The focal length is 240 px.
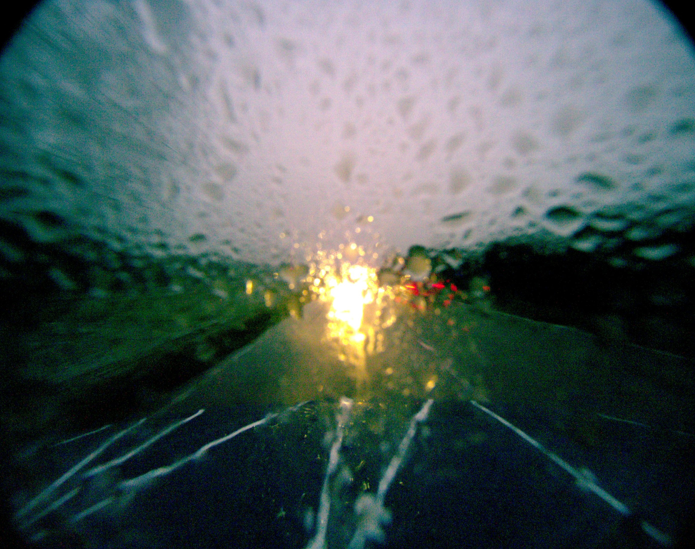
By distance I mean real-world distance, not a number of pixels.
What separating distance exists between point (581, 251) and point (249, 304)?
43.6 meters

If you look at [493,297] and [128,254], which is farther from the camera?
[493,297]

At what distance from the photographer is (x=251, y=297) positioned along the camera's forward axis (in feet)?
195

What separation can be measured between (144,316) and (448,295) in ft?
131

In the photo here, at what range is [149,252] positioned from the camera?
27.8 feet

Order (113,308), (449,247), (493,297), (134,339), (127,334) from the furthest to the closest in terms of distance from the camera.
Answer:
(113,308), (449,247), (127,334), (134,339), (493,297)

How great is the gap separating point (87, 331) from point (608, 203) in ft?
136

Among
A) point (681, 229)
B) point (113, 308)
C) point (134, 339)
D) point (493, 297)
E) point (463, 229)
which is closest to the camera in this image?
point (463, 229)

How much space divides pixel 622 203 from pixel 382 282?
35.1 metres

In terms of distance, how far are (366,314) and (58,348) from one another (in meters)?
24.5

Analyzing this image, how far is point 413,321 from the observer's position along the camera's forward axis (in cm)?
867

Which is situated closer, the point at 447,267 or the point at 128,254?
the point at 128,254

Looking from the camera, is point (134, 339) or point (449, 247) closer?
point (134, 339)

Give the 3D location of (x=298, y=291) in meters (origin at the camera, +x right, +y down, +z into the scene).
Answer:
(-15.52, 5.36, 78.08)

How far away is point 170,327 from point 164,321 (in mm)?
4693

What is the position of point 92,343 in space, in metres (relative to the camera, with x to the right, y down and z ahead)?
(-20.29, 5.47, 19.58)

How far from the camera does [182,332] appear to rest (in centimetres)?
2208

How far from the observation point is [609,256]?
9.81m

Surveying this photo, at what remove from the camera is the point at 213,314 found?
3243 cm

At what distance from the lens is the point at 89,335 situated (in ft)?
71.3

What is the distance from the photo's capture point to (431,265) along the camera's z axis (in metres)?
30.6

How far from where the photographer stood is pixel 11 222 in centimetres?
487

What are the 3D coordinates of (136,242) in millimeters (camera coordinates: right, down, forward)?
(-6661, -1023, 7836)
